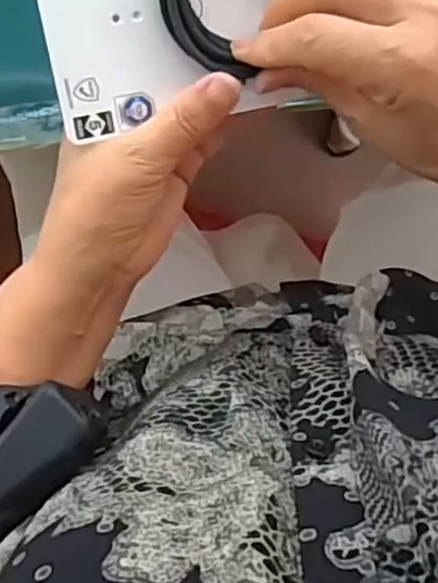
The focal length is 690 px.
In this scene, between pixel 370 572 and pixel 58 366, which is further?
pixel 58 366

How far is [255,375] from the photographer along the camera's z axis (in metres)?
0.343

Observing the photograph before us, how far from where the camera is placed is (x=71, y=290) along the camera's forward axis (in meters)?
0.308

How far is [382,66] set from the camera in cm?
25.5

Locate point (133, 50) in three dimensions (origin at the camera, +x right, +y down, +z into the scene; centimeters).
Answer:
(-3.8, -10.7, 29.4)

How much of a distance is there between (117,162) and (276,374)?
13.1cm

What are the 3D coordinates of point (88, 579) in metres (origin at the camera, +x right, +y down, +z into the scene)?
(-0.040, 0.086, 0.219)

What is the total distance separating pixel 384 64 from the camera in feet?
0.835

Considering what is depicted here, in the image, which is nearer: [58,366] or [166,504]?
[166,504]

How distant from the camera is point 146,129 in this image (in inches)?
11.45

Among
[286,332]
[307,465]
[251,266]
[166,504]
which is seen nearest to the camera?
[166,504]

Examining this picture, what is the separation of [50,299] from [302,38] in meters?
0.155

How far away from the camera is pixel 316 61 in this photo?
0.856 ft

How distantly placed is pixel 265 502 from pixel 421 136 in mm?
152

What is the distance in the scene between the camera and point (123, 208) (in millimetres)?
299

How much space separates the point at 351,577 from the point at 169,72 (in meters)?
0.210

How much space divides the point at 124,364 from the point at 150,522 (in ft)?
0.737

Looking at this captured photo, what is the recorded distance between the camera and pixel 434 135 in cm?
27.4

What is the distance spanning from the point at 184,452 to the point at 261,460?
1.23 inches

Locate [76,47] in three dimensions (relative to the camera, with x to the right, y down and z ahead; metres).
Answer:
(-0.061, -0.105, 0.285)

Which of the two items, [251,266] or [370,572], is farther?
[251,266]

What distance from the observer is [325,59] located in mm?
259

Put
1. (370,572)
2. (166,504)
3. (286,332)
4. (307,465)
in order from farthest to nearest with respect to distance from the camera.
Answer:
1. (286,332)
2. (307,465)
3. (166,504)
4. (370,572)
